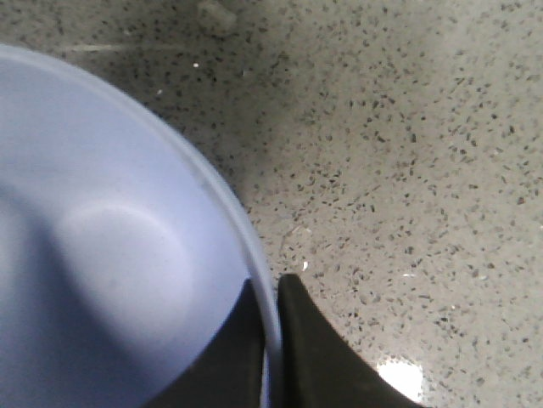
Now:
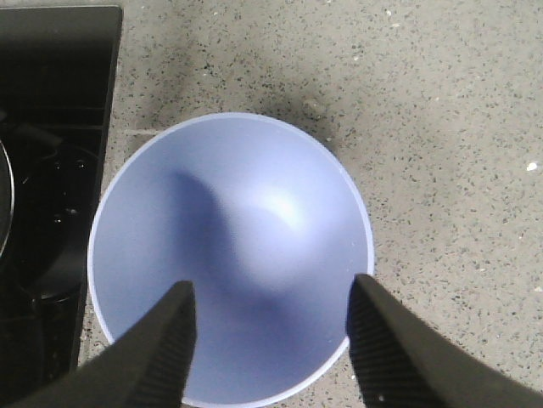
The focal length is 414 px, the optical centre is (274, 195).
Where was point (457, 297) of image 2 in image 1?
[443, 320]
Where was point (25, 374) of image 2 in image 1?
out of view
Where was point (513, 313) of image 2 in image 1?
[525, 339]
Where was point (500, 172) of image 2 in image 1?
[518, 121]
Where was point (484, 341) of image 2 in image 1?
[480, 381]
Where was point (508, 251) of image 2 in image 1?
[523, 248]
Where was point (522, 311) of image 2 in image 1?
[537, 337]
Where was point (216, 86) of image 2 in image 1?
out of view
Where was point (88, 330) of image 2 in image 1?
out of view
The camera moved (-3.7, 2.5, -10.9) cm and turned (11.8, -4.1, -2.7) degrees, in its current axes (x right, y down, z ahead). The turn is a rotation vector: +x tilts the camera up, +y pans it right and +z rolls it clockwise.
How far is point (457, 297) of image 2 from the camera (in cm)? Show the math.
Match in image 1: (443, 320)
Lens distortion: small
With the camera's turn undone = (443, 320) rotated by (-11.8, 4.1, 2.7) degrees = (488, 437)
Disparity in y = 437 - 297 = 140 px
Pixels from centre = 437 - 195 = 242 px
Depth = (focal length · move down - pixels from centre · move ahead) / disparity = (414 · 2.5 - 242 · (-10.9)) / 140 = (1035 - (-2637.8)) / 140 = 3672.8 / 140 = 26.2 cm
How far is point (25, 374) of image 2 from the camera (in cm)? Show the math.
Match in image 1: out of view, so can't triangulate
Depth by eye ≈ 28.7 cm
